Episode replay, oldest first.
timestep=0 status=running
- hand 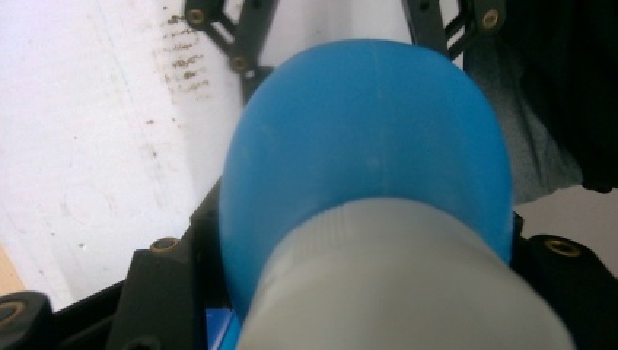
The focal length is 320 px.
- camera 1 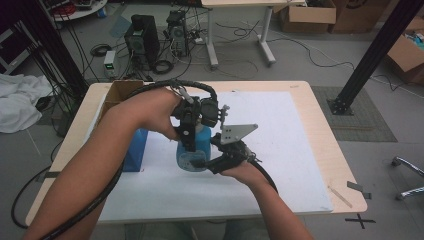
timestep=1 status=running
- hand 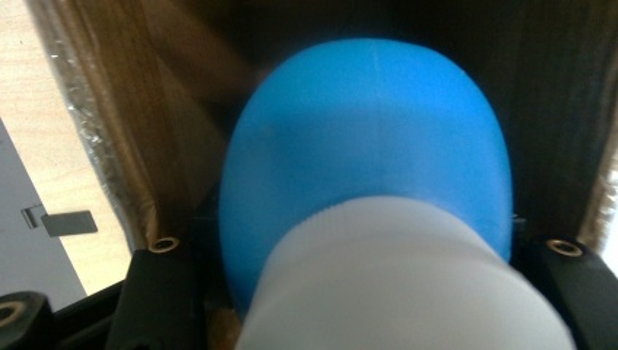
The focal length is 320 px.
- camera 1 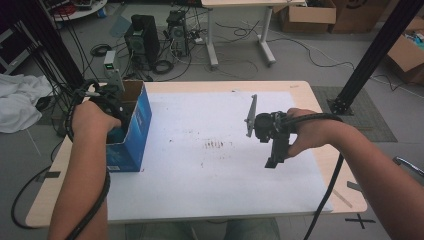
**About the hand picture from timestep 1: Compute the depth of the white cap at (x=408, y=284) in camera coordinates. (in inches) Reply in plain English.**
Somewhere near 2.1 inches.

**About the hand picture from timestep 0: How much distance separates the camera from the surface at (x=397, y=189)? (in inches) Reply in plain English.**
It's about 3.0 inches away.

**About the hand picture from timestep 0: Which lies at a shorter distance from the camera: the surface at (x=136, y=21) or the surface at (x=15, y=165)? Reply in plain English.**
That's the surface at (x=136, y=21).

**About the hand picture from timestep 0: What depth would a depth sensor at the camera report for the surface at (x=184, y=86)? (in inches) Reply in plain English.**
The depth is 11.3 inches.

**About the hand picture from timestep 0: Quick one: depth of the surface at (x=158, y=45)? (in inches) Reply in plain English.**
Looks like 10.8 inches.

